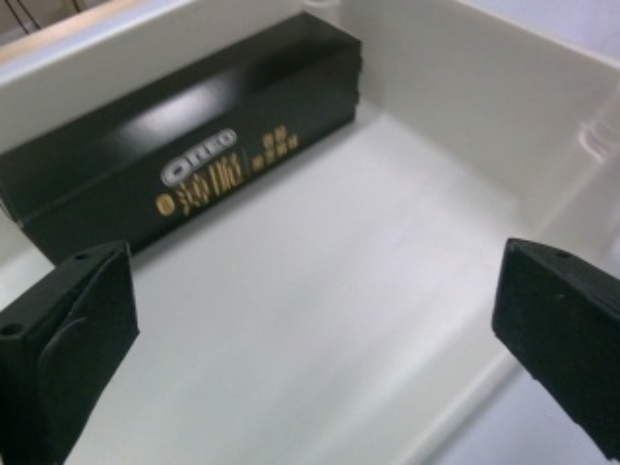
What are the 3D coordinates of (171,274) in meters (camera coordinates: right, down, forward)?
(-0.070, 0.021, 0.206)

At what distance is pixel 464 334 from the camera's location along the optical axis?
0.191 m

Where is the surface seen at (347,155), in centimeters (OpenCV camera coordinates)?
(2.1, -4.5, 24.9)

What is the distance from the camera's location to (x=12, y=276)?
0.674ft

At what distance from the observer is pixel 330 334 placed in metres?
0.191

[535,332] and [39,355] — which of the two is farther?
[535,332]

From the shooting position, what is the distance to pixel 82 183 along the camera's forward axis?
0.548ft

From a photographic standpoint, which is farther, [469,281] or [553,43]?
[469,281]

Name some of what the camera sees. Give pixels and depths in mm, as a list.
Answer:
- cream plastic tray [403, 223]: 224 mm
- black Oreo box [183, 165]: 193 mm

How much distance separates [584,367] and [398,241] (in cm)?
14.3

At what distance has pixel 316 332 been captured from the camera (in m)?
0.191

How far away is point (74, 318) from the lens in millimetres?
68

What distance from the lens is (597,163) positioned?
16.5 centimetres

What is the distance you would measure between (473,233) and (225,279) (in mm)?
127

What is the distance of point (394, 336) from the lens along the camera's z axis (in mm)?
190

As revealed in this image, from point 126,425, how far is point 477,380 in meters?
0.146

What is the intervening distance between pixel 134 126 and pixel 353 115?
13.2 cm

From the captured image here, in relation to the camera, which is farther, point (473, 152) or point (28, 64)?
point (473, 152)
